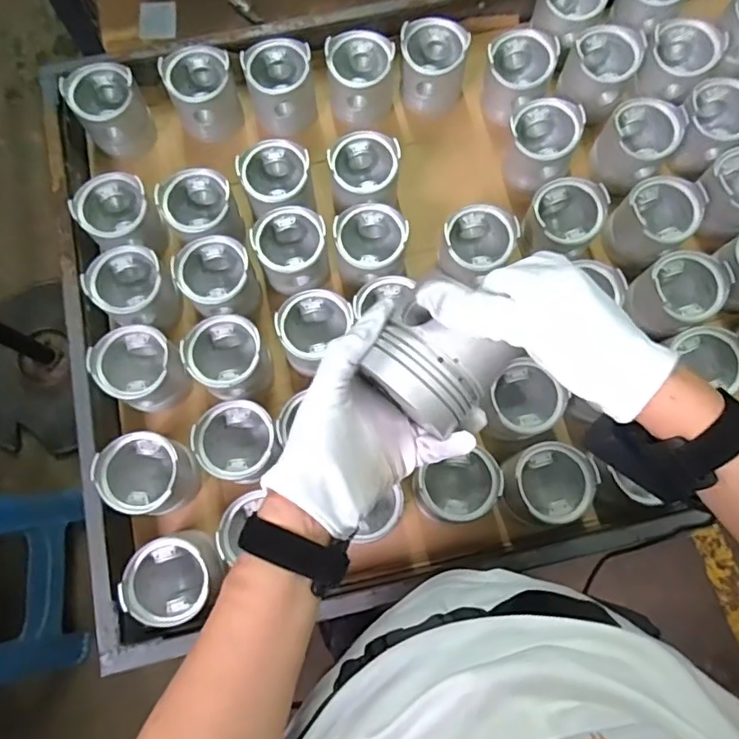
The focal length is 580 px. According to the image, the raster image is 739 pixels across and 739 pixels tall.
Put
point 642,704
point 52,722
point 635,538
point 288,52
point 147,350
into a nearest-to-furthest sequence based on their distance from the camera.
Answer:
1. point 642,704
2. point 635,538
3. point 147,350
4. point 288,52
5. point 52,722

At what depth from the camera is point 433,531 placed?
2.168 feet

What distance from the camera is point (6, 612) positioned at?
1.242 m

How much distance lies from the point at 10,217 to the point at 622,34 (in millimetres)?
1414

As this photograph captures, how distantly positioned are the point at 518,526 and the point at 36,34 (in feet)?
5.975

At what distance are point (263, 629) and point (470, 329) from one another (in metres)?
0.212

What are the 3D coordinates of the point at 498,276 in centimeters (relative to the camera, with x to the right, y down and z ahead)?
(8.0, -5.8, 35.9)

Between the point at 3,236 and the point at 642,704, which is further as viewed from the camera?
the point at 3,236

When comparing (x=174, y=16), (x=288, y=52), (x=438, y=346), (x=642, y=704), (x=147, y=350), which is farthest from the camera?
(x=174, y=16)

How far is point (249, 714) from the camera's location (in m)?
0.307

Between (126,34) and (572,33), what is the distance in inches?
43.59

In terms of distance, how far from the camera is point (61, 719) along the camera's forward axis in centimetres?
120.4

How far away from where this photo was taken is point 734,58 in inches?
29.73

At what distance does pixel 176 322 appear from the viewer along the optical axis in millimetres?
722

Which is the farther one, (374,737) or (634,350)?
(634,350)

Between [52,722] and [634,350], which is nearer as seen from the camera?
[634,350]

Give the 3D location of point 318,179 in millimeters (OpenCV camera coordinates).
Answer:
(-68, -251, 760)

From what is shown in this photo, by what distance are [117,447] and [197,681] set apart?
356 mm

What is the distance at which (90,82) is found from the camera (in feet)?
2.398

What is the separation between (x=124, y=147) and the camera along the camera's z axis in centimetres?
76.1

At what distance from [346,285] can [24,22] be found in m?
1.542

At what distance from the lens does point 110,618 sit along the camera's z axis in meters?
0.585

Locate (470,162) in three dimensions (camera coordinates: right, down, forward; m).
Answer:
(0.137, -0.282, 0.783)
